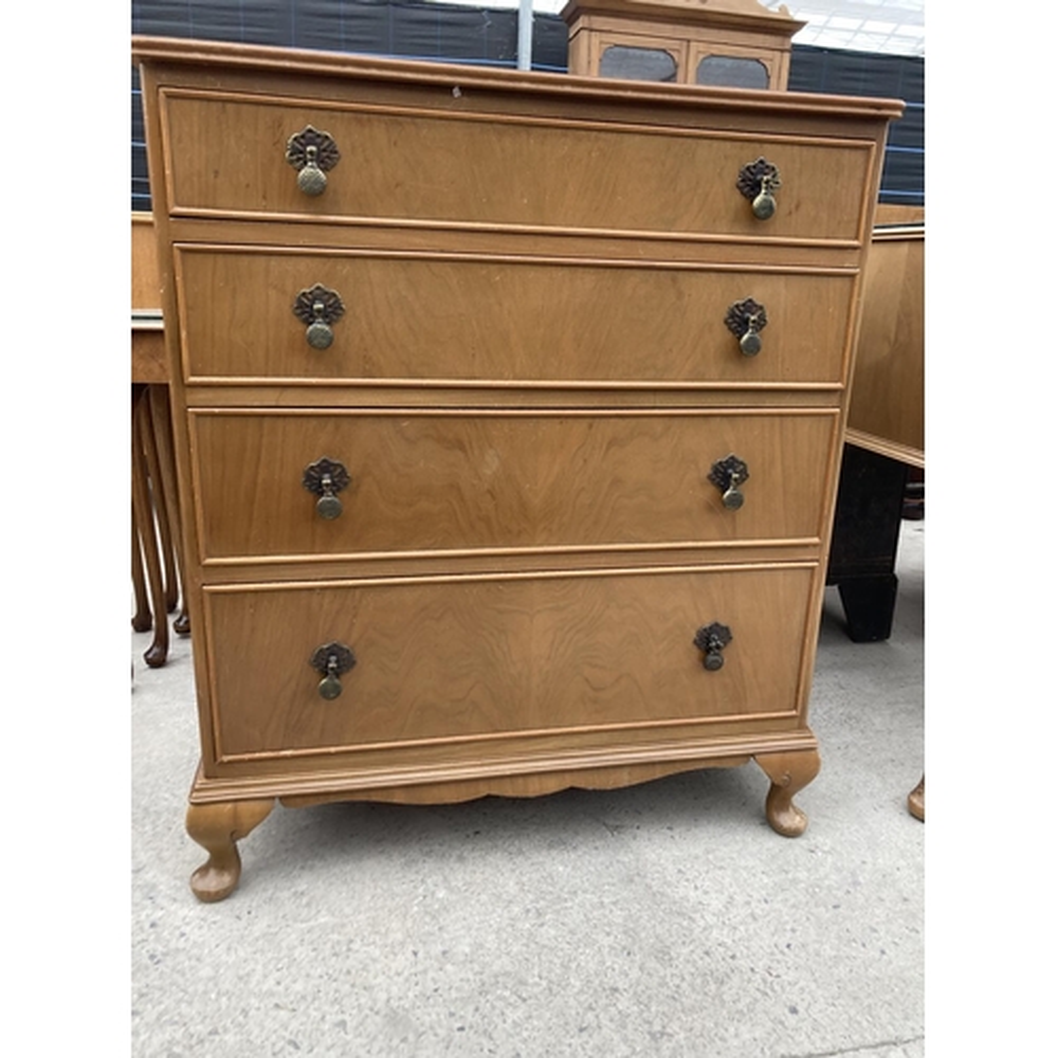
### Say the depth of the bottom drawer seen at 502,654. Roughly is fine. Write numbers in words.
One thousand two hundred sixty-seven millimetres

### Measure the straight-line distance from the brass hardware seen at 312,159 to the second drawer from top seen at 502,322. Roughly is fine. Write numbers in words.
Two hundred fifty-seven millimetres

### Depth reading at the spot at pixel 843,151? Roughly is fine. Write numbers in words.
One thousand one hundred seventy-three millimetres

### Judging from the image, how far is the spot at pixel 843,151 from the bottom drawer seen at 502,654? Roughly is fine. Write numbers in words.
Six hundred ninety-two millimetres

### The walnut chest of drawers seen at 496,420 is how far from the camera? Roughly is fine. Write numbers in words.
One thousand one hundred eighty-eight millimetres

### Measure the walnut chest of drawers seen at 496,420 to the spot at pixel 225,314, straight line. Roughly is fine. Write numbers in words.
Three hundred nine millimetres

